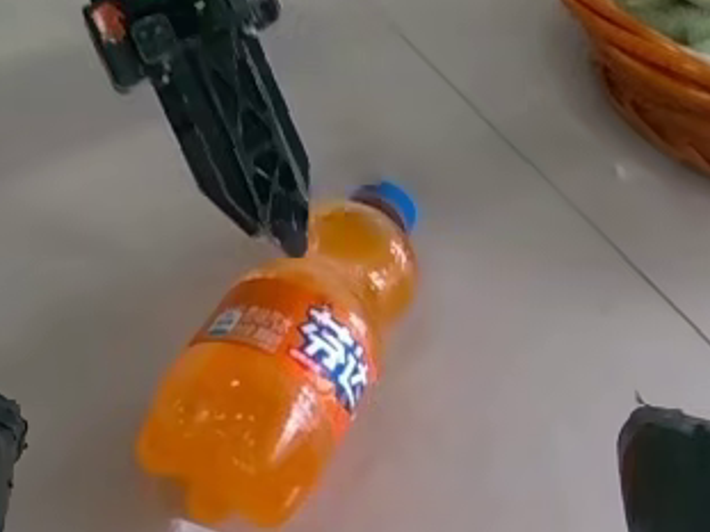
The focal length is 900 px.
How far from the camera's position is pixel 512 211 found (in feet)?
1.39

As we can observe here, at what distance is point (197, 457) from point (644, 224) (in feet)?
0.83

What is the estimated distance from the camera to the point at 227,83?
0.29 m

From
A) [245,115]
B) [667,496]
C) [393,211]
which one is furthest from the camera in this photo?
[393,211]

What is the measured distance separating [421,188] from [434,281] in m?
0.06

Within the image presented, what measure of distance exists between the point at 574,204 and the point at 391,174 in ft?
0.28

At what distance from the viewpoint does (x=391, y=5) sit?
20.26 inches

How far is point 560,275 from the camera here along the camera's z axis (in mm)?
402

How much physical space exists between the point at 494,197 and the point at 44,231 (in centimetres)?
20.2

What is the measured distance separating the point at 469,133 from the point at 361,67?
0.218 ft

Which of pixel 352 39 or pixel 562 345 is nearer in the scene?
pixel 562 345

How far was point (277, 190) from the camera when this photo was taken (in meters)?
0.30

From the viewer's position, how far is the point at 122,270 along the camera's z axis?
352mm

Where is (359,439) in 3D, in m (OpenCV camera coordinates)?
(0.001, 0.062, 0.320)

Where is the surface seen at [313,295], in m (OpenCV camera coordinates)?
(-0.014, 0.010, 0.298)

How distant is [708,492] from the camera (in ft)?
0.28

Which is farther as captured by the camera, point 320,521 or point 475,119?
point 475,119

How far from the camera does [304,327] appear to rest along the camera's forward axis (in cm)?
28.8

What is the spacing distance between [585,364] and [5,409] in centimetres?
30.3

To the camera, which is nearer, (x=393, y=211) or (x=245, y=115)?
(x=245, y=115)

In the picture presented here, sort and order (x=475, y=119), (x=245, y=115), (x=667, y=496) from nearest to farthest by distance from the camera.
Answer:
1. (x=667, y=496)
2. (x=245, y=115)
3. (x=475, y=119)

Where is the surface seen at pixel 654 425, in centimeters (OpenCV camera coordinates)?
(3.1, 1.7, 9.9)

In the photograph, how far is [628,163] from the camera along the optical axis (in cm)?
46.2
